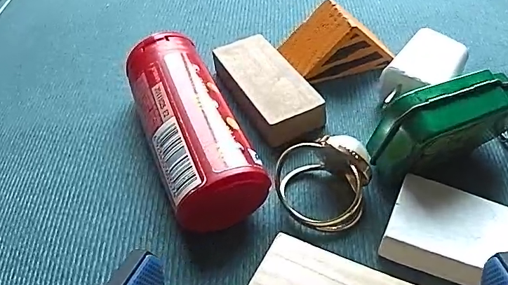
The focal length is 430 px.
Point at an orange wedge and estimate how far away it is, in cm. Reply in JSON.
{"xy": [337, 45], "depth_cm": 19.4}
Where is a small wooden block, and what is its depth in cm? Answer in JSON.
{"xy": [270, 90], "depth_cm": 18.0}
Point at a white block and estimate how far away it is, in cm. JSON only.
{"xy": [495, 241], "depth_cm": 13.6}
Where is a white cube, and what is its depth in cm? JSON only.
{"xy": [424, 66], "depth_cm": 18.5}
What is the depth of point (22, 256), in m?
0.131
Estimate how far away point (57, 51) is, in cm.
21.7
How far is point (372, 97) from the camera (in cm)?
20.2
